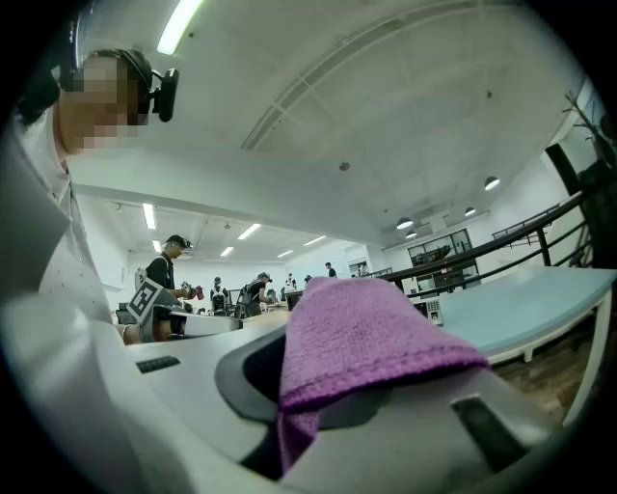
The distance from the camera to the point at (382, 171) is 3116 millimetres.
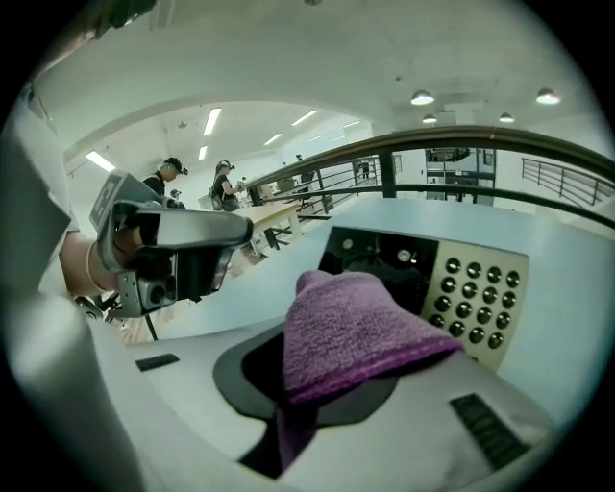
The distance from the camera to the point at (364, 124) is 3720 millimetres.
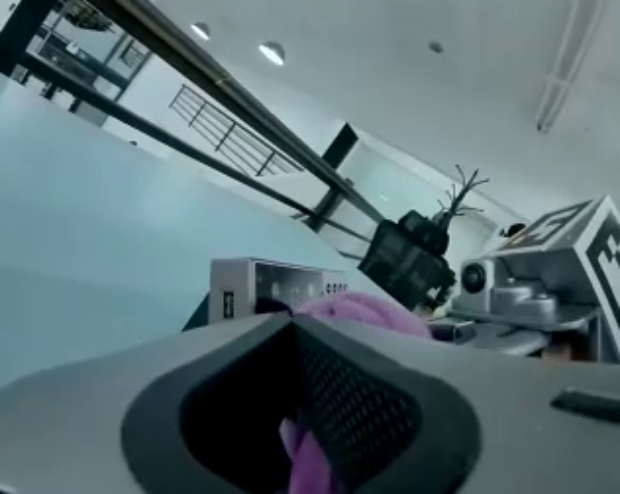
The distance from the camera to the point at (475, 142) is 3999 millimetres.
